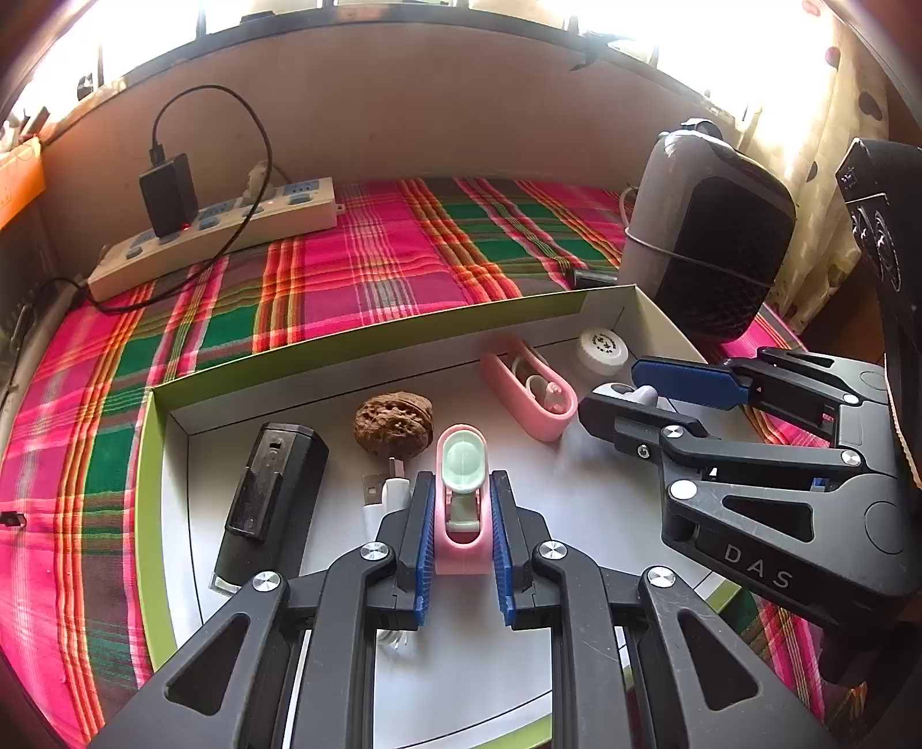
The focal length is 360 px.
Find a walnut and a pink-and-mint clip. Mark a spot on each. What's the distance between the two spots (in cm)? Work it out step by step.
Walnut: at (392, 425), depth ≈ 11.9 cm
Pink-and-mint clip: at (462, 472), depth ≈ 11.1 cm
Difference in the image plane ≈ 2.8 cm
Depth difference = 11.9 − 11.1 = 0.8 cm
Total distance = √(difference in the image plane² + depth difference²) = √(2.8² + 0.8²) = 2.9 cm
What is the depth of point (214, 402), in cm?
12.1
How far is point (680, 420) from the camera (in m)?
0.102
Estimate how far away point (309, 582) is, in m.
0.070
